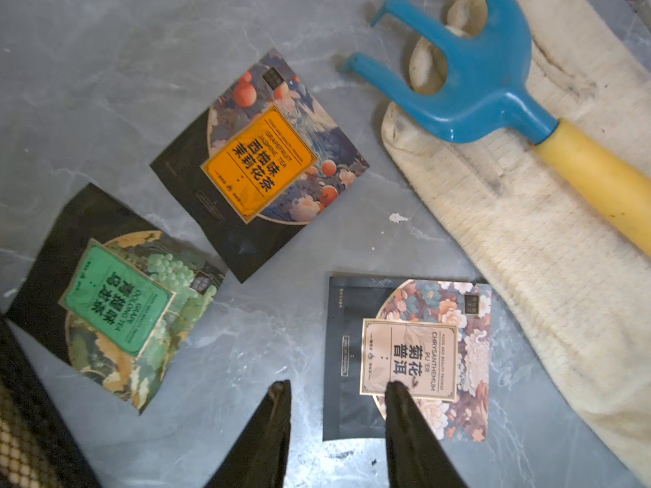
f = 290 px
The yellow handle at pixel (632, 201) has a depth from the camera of 14 centimetres.
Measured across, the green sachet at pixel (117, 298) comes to 9 centimetres.
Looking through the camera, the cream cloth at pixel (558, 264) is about 16 centimetres away.
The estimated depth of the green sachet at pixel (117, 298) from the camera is 15 centimetres.
